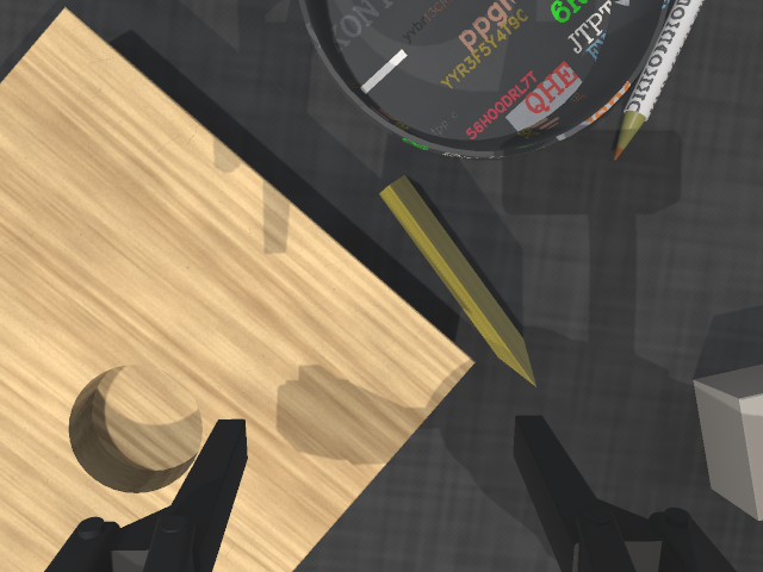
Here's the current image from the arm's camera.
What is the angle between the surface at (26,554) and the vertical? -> 90°
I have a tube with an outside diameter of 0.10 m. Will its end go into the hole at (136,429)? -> no
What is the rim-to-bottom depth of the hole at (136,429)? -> 0.02 m
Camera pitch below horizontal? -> 84°
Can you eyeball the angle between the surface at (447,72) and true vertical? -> 90°
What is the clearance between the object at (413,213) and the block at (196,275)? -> 0.01 m
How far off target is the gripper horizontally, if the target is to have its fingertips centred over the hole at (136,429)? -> 0.08 m
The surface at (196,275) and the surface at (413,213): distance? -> 0.08 m
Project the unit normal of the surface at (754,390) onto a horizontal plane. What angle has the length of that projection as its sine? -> 88°
